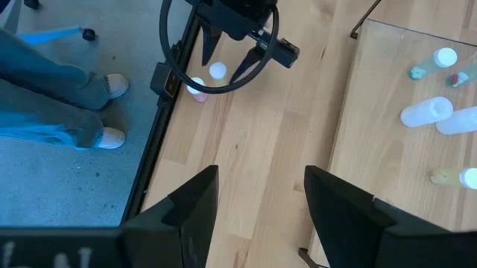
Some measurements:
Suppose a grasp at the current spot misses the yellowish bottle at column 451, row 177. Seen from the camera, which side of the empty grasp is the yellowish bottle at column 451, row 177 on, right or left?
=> Right.
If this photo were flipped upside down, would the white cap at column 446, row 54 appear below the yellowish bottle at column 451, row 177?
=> Yes.
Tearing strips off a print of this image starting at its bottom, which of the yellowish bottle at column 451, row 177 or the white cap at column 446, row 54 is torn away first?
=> The yellowish bottle.
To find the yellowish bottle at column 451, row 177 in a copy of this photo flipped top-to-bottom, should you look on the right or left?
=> Right.
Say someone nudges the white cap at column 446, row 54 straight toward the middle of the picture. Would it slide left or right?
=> Left.
